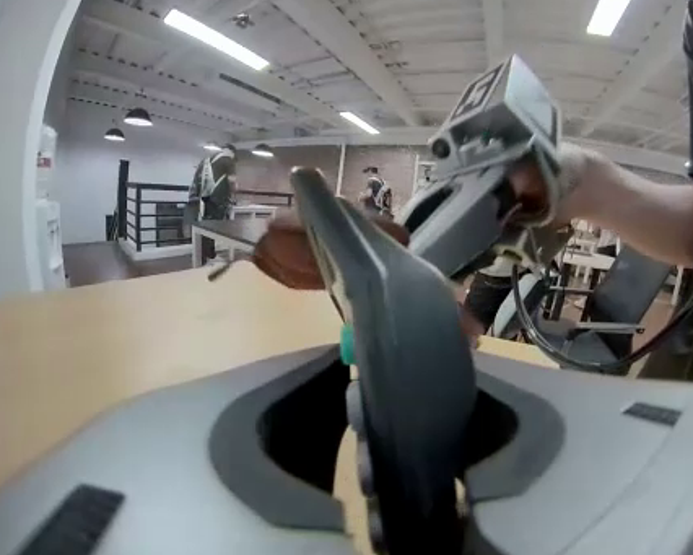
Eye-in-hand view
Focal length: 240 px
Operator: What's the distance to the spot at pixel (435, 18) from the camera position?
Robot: Maybe 1.555 meters.
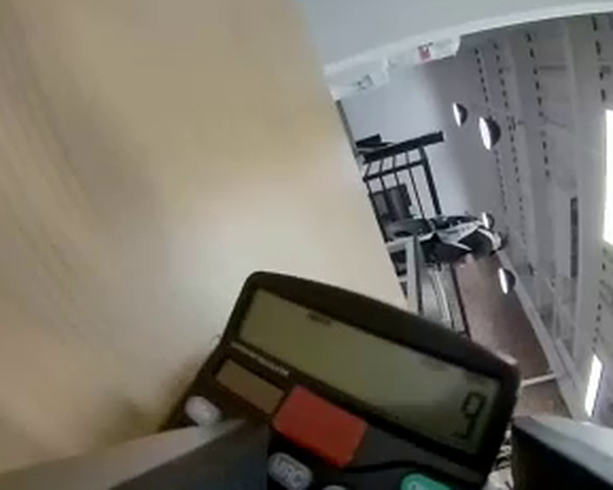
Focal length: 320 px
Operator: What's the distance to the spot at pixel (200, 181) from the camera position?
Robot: Maybe 0.273 meters.
